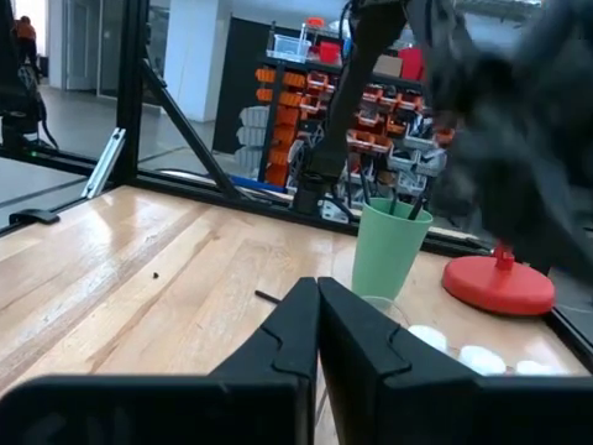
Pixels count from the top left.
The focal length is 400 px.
range to the spot at pixel [373, 242]:
49 centimeters
range to the spot at pixel [3, 203]:
246 centimeters
range to the spot at pixel [251, 364]:
6 centimeters
range to the spot at pixel [376, 231]:
49 centimeters
range to the spot at pixel [230, 114]:
377 centimeters
range to the spot at pixel [37, 330]:
35 centimeters
